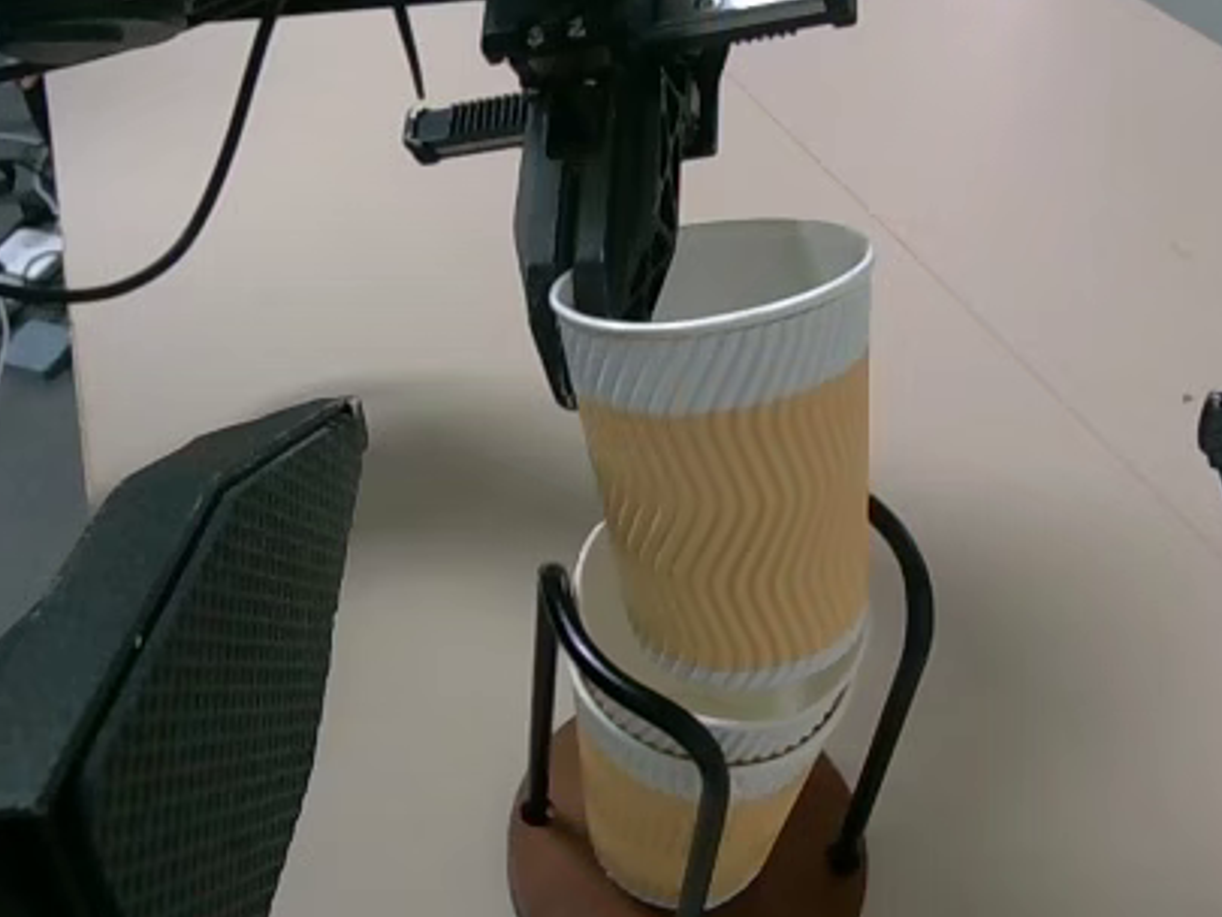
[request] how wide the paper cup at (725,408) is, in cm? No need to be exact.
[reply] 6 centimetres
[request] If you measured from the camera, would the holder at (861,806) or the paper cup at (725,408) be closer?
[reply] The paper cup
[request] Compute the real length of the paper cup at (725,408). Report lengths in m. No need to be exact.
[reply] 0.11 metres
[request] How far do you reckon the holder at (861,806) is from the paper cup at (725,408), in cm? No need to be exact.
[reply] 14 centimetres
